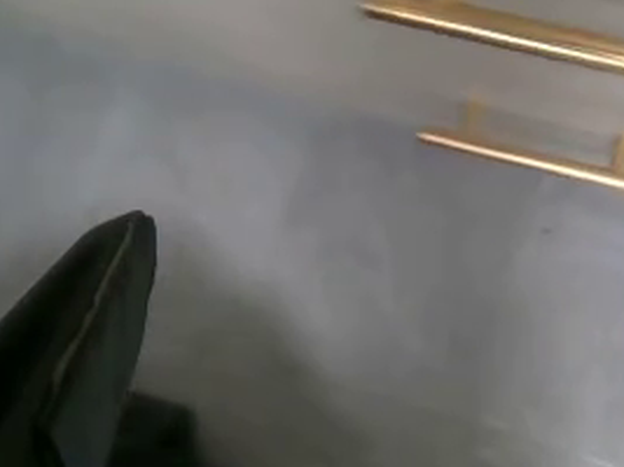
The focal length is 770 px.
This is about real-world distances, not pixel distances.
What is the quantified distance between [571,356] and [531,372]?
0.035 meters

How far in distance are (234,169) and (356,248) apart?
13.3cm

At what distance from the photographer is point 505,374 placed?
0.619 metres

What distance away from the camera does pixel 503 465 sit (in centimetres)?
62.1

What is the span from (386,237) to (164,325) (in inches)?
8.58

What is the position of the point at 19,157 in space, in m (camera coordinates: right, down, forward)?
(-0.273, -0.071, 0.756)

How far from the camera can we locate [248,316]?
2.234 feet

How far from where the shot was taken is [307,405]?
669 millimetres

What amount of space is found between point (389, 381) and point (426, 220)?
0.141 m

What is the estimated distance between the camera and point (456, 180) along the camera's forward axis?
2.101 feet

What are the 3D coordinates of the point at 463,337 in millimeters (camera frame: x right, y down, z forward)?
(129, 88, 630)

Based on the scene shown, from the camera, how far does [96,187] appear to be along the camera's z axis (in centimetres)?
73.3

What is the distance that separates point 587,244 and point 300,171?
0.254 m

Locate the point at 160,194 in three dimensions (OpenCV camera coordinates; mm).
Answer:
(-136, -35, 715)

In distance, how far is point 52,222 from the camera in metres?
0.742

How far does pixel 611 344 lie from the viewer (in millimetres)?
599

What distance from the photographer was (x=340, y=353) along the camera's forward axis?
0.658 meters

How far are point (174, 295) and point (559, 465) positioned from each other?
0.367m
